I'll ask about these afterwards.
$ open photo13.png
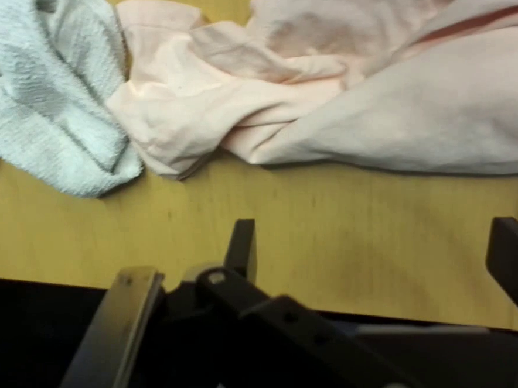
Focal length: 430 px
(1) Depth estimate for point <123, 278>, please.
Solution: Looks like 11.5 cm.
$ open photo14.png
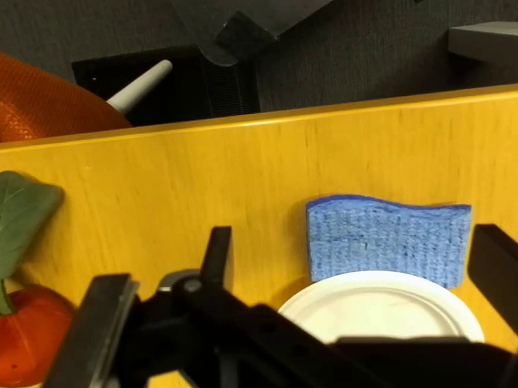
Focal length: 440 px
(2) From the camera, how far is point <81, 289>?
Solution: Estimated at 38.6 cm.
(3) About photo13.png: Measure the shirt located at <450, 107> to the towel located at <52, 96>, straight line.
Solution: ~33.1 cm
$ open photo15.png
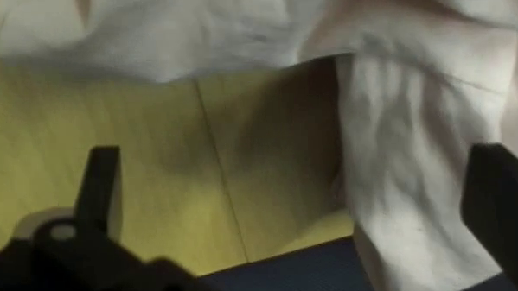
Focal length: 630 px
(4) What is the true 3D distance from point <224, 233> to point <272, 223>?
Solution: Straight line: 2.4 cm.
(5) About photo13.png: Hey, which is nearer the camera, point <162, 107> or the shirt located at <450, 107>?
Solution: The shirt located at <450, 107> is the nearer one.
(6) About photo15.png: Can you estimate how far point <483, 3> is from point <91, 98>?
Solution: Roughly 14.9 cm.
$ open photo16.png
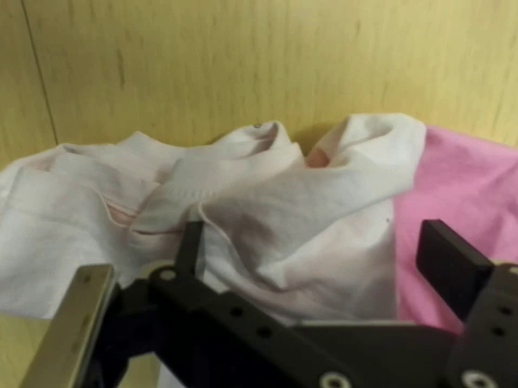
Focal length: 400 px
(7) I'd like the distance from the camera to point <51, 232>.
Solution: The depth is 16.9 cm.
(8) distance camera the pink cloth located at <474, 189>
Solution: Estimated at 20.9 cm.
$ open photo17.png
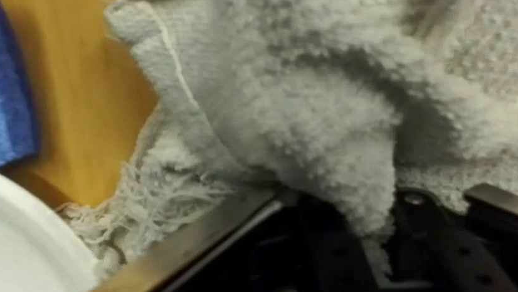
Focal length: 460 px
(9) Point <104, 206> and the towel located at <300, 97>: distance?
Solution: That's roughly 11.8 cm.
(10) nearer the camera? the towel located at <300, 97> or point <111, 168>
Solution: The towel located at <300, 97>, I think.
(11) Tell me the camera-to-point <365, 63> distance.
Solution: I'd estimate 9.9 cm.
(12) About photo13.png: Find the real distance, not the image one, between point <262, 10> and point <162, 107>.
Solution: Estimated: 10.2 cm.
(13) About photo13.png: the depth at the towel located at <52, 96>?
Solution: It's about 39.5 cm away.
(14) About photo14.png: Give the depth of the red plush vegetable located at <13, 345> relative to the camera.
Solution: Estimated at 35.0 cm.
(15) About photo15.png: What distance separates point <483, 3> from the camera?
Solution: Depth: 17.8 cm.
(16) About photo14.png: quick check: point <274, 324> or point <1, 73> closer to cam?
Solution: It's point <274, 324>.
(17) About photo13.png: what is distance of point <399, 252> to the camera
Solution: 34.6 cm, roughly.
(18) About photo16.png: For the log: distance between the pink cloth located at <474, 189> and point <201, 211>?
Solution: 14.4 cm
